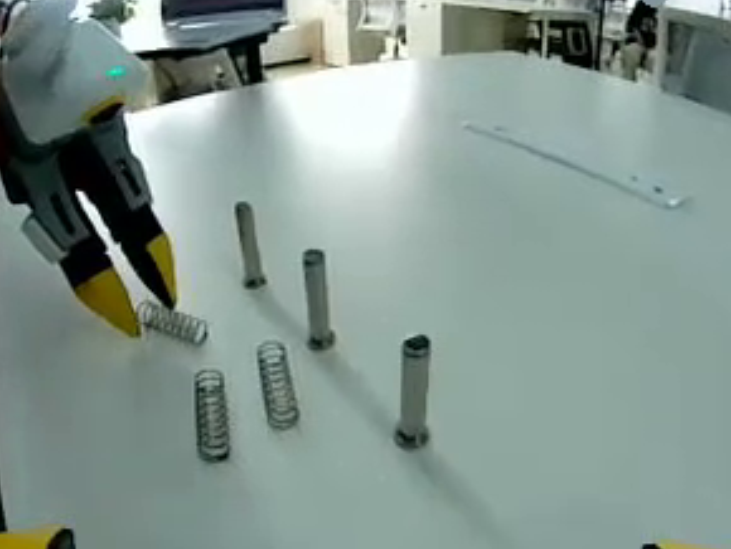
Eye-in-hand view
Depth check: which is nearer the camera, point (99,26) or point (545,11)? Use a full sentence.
Between point (99,26) and point (545,11), the one closer to the camera is point (99,26).
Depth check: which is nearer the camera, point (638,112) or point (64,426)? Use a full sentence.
Between point (638,112) and point (64,426), the one closer to the camera is point (64,426).
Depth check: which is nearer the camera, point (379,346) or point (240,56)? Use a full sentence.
Between point (379,346) and point (240,56), the one closer to the camera is point (379,346).
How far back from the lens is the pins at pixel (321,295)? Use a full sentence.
The depth of the pins at pixel (321,295) is 28.4 cm.
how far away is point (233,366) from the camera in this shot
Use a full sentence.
Point (233,366) sits 28.9 cm from the camera.
